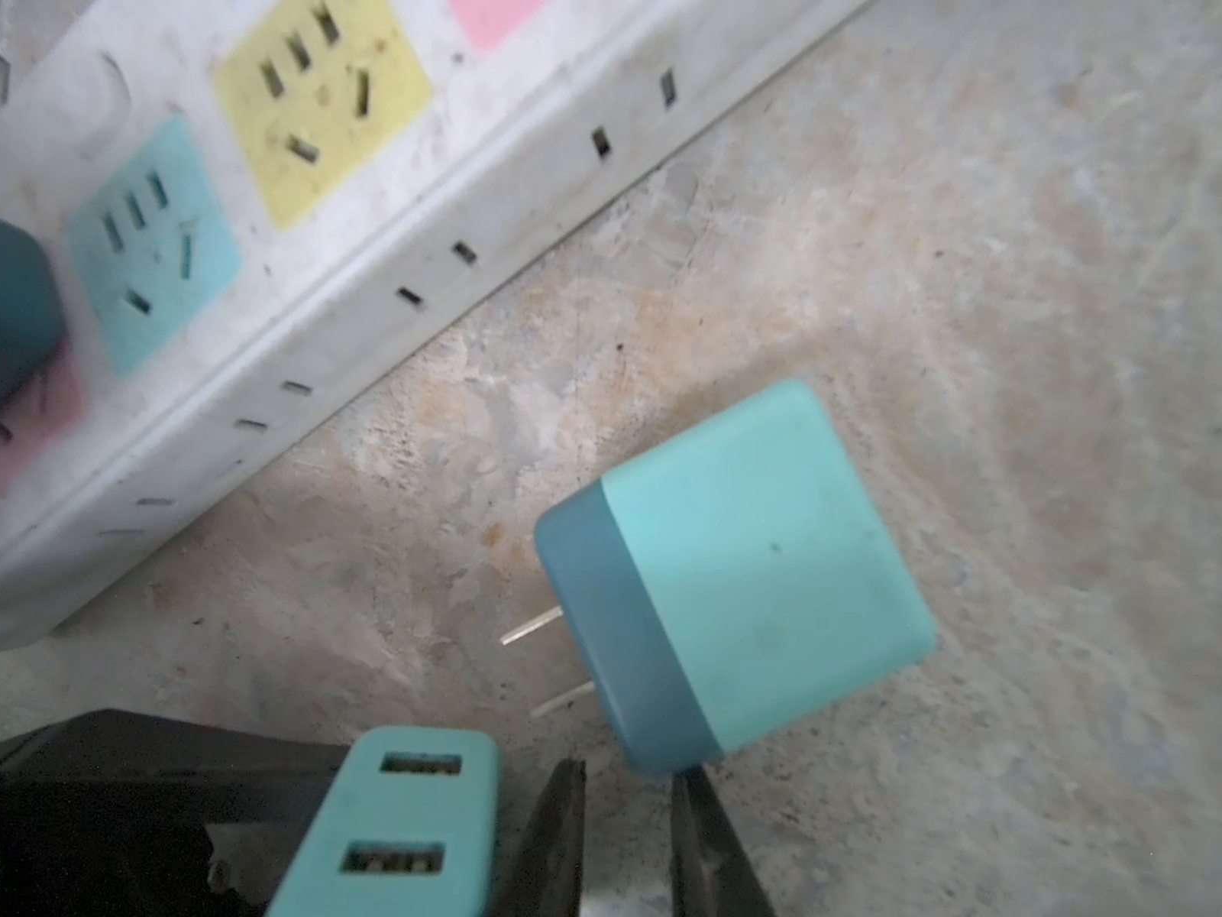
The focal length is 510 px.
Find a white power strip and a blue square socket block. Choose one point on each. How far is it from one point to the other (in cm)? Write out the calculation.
White power strip: at (502, 166), depth ~ 8.3 cm
Blue square socket block: at (736, 590), depth ~ 7.4 cm
Offset across the image ~ 7.2 cm
Depth offset = 8.3 - 7.4 = 0.9 cm
Straight-line distance = sqrt(offset across the image**2 + depth offset**2) = sqrt(7.2**2 + 0.9**2) = 7.3 cm
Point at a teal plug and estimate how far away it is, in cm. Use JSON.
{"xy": [395, 851], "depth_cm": 7.2}
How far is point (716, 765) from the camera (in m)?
0.099
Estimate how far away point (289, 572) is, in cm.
12.6
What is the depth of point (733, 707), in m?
0.073
